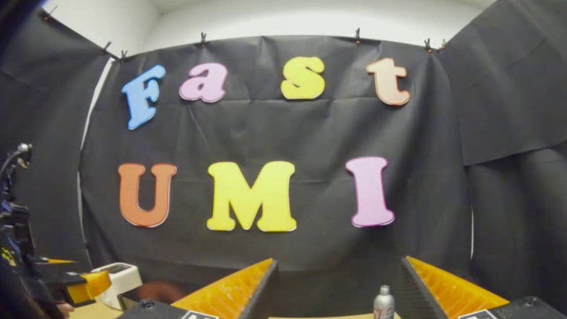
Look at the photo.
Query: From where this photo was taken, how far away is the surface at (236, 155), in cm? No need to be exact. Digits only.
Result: 96
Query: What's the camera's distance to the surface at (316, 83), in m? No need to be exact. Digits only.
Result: 1.01
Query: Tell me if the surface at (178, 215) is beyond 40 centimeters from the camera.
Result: yes
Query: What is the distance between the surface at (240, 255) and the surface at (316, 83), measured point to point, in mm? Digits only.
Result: 871
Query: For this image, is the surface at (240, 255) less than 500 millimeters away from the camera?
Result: no
